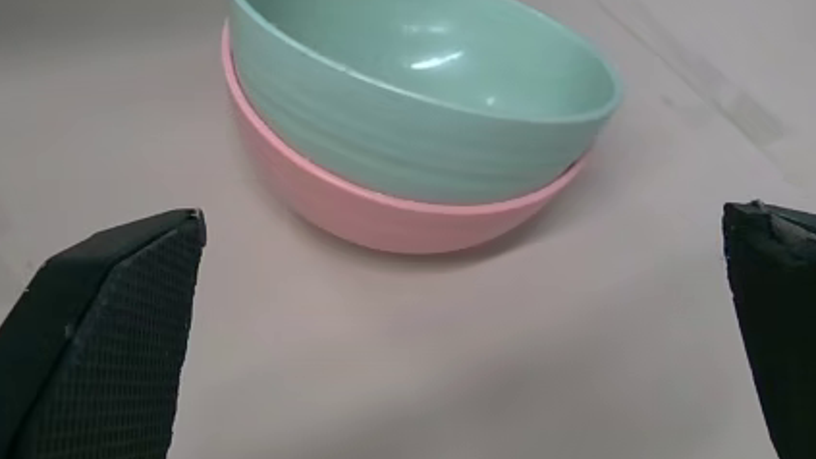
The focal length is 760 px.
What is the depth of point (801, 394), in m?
0.08
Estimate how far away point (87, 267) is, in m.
0.08
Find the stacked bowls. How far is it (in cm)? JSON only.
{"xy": [408, 70], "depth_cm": 31.9}
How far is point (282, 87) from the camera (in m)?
0.22
